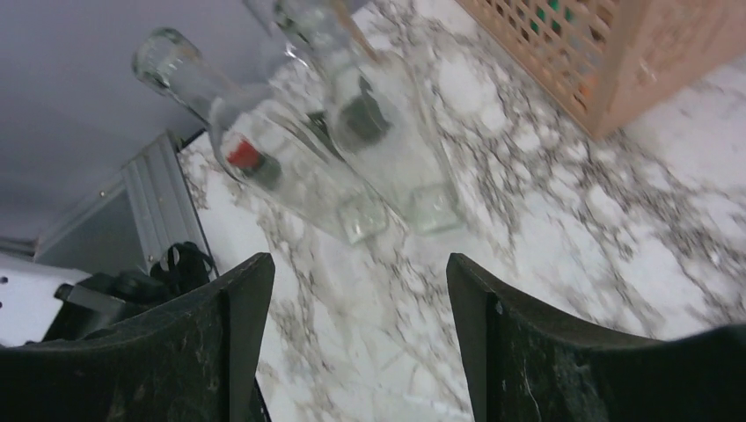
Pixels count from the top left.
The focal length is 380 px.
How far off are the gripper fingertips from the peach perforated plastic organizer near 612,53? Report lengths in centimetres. I estimate 23.0 cm.
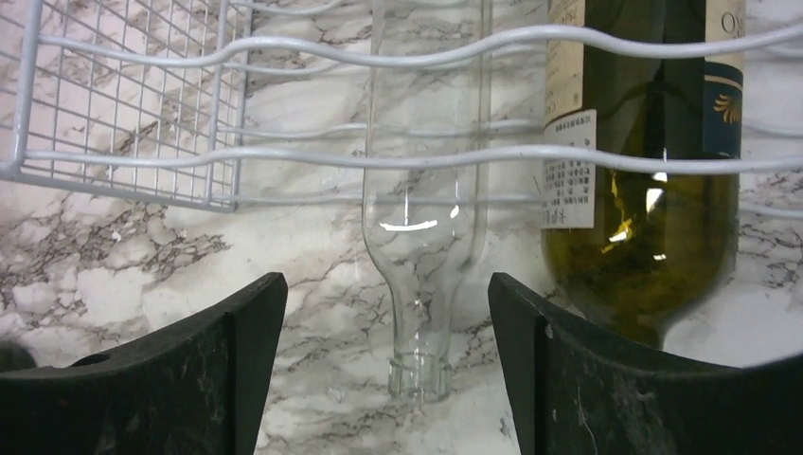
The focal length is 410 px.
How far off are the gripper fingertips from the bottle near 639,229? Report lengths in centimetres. I estimate 9.4 cm.
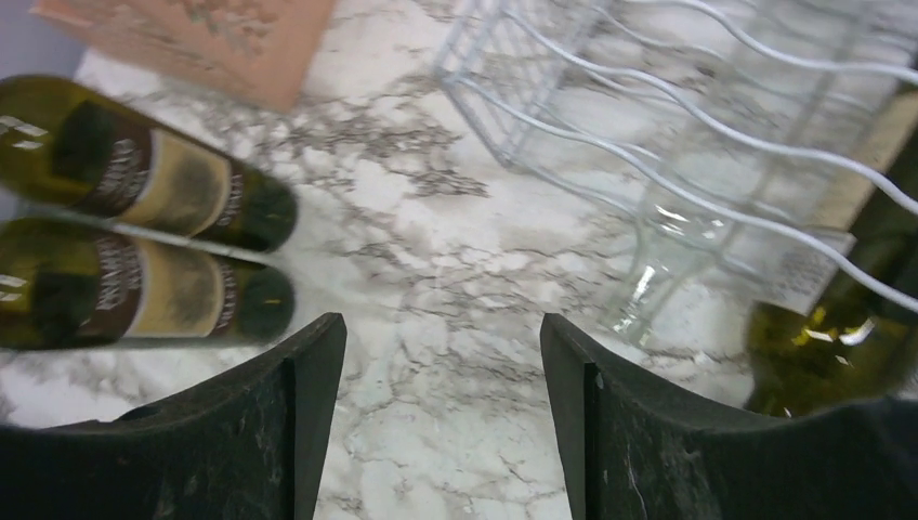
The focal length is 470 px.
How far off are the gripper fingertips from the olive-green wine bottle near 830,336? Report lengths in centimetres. I estimate 20.0 cm.
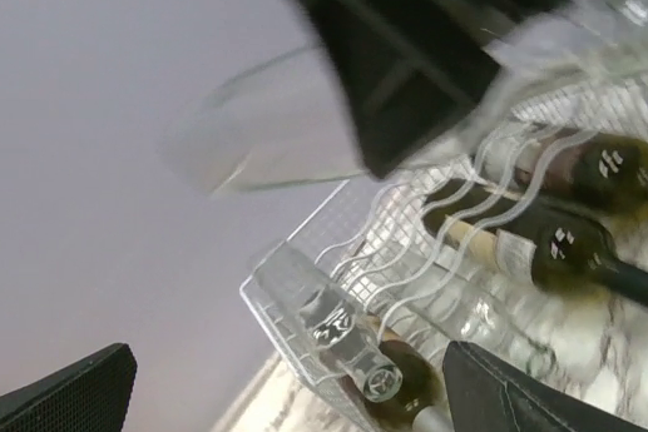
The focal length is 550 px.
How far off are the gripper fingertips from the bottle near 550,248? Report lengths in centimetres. I estimate 36.0 cm.
